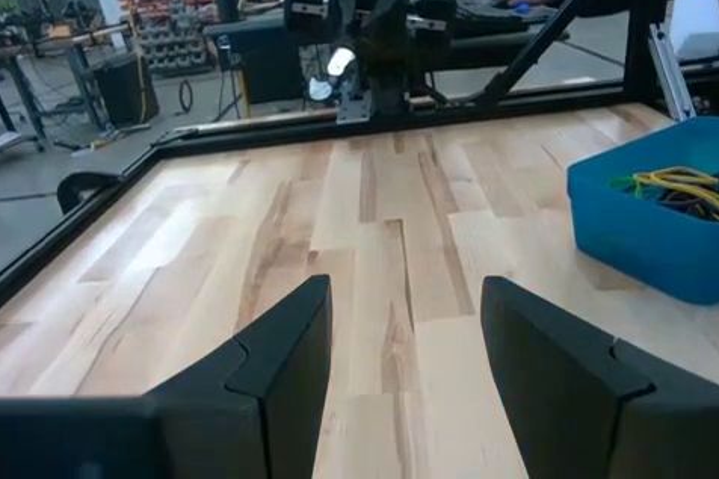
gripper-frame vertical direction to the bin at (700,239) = down
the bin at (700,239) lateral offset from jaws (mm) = 169 right
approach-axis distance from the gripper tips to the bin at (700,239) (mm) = 143
